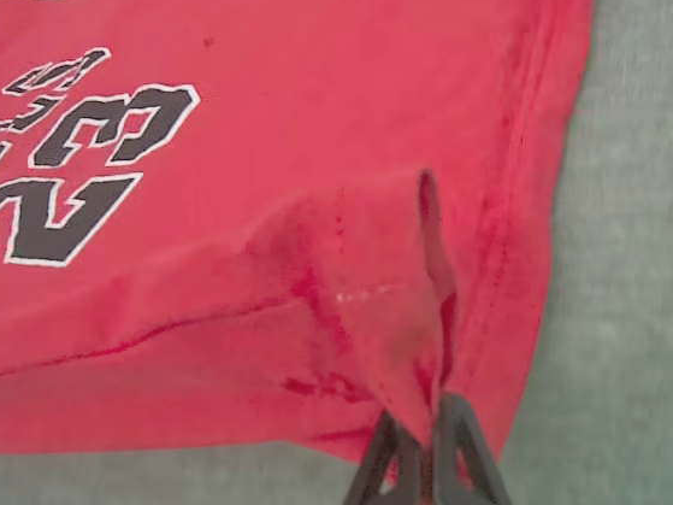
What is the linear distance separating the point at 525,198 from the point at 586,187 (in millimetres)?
22

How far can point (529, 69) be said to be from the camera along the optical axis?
218mm

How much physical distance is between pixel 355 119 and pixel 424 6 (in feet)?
0.20

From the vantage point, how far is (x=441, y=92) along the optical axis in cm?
22.6

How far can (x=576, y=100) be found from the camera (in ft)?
0.69

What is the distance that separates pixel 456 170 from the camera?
0.641 feet

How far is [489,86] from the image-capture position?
0.22 metres

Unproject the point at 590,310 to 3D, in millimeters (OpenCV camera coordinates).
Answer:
(75, 17, 167)

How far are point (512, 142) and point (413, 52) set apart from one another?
68mm

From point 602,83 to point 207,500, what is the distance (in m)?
0.20

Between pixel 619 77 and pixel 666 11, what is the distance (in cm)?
3.4

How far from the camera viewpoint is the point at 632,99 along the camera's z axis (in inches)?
7.80

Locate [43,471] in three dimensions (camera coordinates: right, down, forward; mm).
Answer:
(-116, 87, 240)

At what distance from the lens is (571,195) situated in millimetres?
189

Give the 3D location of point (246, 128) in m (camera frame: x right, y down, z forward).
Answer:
(-0.035, -0.048, 0.242)

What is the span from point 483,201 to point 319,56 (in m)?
0.11

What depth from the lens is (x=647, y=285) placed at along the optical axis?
0.16m

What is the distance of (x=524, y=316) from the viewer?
0.16 meters
